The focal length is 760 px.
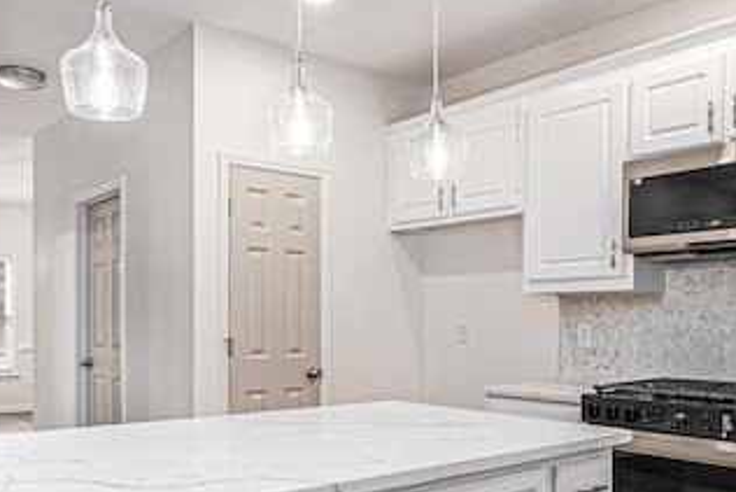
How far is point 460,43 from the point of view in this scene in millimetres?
4412

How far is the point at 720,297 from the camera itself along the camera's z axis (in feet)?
11.6

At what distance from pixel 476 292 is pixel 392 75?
4.77ft

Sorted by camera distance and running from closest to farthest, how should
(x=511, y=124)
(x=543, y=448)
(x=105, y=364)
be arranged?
(x=543, y=448), (x=511, y=124), (x=105, y=364)

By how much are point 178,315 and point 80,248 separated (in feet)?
6.30

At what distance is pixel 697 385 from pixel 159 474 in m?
2.59

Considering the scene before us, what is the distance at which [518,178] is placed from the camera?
4.00 metres

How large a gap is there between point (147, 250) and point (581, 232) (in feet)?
7.73

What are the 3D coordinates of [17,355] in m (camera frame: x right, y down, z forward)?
(-4.32, 1.35, 8.94)

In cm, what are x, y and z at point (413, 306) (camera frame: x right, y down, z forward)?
(27, 39, 482)

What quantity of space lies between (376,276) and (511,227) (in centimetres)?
84

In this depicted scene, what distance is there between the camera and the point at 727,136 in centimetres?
322

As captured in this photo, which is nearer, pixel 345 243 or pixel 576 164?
pixel 576 164

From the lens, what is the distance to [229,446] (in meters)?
1.83

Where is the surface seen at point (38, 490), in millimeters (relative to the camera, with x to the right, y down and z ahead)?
(-612, 453, 1326)

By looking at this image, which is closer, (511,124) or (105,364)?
(511,124)

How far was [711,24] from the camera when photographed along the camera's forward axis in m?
3.50

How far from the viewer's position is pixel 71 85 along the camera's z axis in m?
1.77

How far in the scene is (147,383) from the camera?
4292 millimetres

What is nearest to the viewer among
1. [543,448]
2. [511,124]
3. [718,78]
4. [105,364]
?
[543,448]

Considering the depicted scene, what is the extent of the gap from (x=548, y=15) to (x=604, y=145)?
822 mm

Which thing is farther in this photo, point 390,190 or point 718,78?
point 390,190

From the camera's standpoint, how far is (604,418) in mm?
3148
